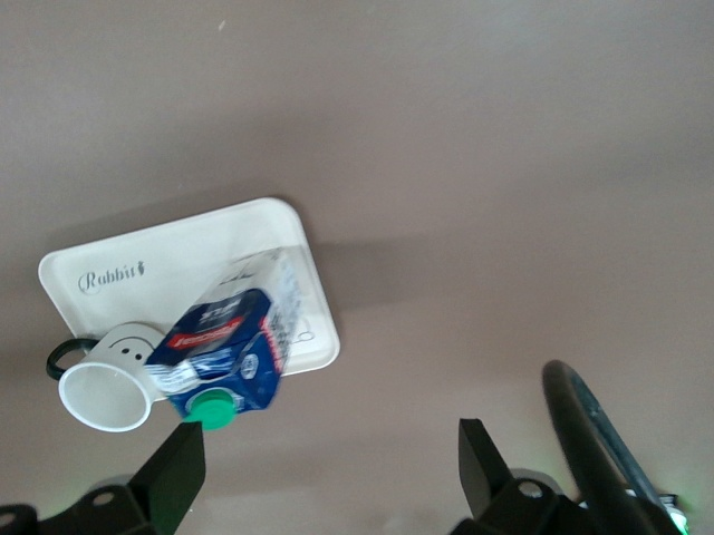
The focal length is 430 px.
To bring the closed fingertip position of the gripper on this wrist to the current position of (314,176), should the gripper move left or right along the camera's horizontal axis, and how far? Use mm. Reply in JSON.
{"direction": "left", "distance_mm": 36}

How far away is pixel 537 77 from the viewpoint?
401 millimetres

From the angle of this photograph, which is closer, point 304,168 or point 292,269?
point 304,168

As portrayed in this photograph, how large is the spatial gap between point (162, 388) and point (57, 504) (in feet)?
1.870

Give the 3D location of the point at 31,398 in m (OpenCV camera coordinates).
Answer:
(-0.438, 0.173, 0.572)

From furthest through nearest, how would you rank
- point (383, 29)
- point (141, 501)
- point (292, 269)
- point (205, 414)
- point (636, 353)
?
point (636, 353) → point (292, 269) → point (383, 29) → point (205, 414) → point (141, 501)

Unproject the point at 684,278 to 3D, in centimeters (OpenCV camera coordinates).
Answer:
(37.0, 1.0, 48.7)

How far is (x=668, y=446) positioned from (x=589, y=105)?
496mm

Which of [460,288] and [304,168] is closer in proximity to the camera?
[304,168]

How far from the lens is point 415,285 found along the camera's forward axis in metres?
0.496

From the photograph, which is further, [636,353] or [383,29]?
[636,353]

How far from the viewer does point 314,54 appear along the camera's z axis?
1.296 feet

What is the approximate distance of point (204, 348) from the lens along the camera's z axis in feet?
0.993

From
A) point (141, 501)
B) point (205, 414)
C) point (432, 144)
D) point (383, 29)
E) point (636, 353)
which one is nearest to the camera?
point (141, 501)

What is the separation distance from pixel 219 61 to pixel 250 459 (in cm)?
52.0

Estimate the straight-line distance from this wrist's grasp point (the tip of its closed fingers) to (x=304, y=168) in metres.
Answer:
0.324

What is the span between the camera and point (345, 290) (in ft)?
1.640

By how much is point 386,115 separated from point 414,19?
0.279 ft

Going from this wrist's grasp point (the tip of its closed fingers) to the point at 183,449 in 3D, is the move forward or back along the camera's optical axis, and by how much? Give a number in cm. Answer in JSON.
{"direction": "back", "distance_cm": 3.2}

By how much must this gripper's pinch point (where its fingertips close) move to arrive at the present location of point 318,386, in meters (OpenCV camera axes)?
(-0.043, 0.092, 0.397)

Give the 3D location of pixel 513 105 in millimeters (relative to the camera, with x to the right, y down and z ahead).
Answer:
(148, -157, 412)

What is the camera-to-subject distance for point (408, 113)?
0.416 m

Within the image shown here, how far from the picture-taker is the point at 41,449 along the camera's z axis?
24.15 inches

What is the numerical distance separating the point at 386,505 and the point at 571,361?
35.5cm

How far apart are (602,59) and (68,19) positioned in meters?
0.487

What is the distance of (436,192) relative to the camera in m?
0.449

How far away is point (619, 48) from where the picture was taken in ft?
1.279
